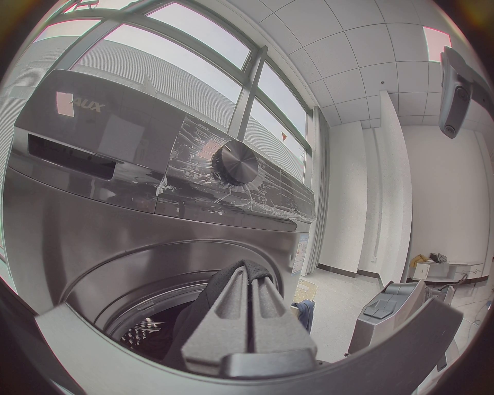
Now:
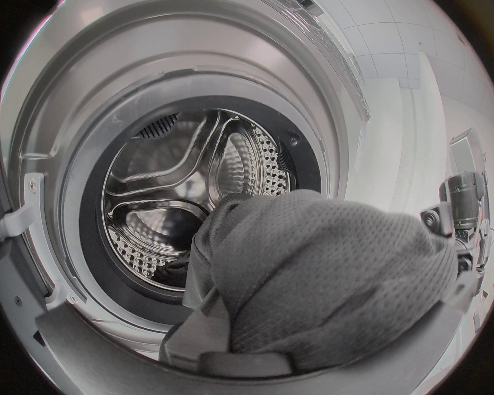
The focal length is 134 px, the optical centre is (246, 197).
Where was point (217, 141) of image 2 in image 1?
hidden
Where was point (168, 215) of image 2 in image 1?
hidden
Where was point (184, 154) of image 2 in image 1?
hidden
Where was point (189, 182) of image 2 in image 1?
hidden
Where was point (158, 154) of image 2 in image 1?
hidden
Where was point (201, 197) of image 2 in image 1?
hidden
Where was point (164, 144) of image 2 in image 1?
hidden
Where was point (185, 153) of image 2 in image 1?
hidden
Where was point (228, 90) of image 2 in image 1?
[173, 304]
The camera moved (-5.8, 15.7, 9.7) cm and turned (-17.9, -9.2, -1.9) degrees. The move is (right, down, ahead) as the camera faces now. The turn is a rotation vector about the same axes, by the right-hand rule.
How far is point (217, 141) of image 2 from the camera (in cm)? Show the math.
Same point in image 1: hidden, so can't triangulate
Depth by eye ≈ 36.0 cm
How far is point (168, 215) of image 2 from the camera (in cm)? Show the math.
Same point in image 1: hidden, so can't triangulate
Depth by eye ≈ 34.7 cm
